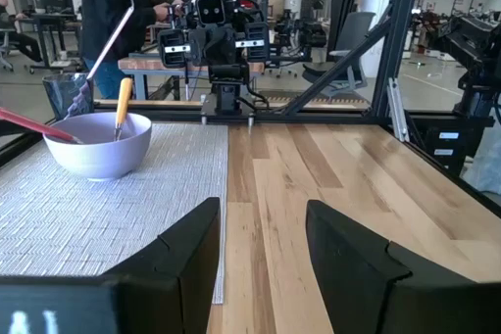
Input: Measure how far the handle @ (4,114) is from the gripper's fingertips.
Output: ~0.433 m
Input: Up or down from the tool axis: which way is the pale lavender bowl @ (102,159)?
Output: down
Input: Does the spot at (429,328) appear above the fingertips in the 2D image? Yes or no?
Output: no
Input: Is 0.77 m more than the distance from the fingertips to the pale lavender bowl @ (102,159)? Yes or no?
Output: yes
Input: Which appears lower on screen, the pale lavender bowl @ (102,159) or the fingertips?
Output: the fingertips
